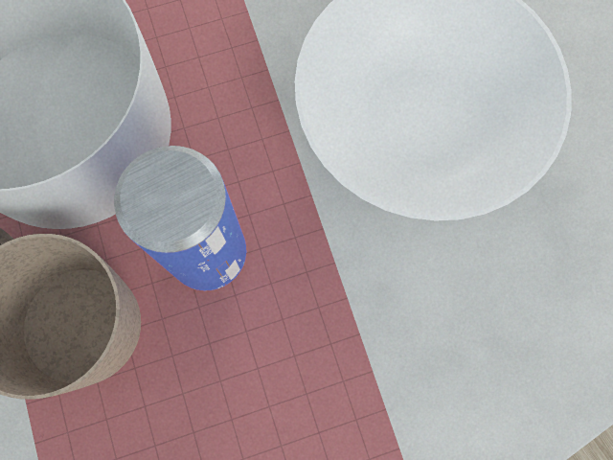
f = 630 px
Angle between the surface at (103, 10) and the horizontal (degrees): 89 degrees
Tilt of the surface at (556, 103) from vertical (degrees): 24 degrees
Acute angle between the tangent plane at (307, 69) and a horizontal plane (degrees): 64 degrees
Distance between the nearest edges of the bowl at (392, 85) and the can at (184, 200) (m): 0.063 m
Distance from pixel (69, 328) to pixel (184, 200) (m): 0.169 m
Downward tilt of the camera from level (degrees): 76 degrees
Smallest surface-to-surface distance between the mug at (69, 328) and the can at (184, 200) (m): 0.023 m
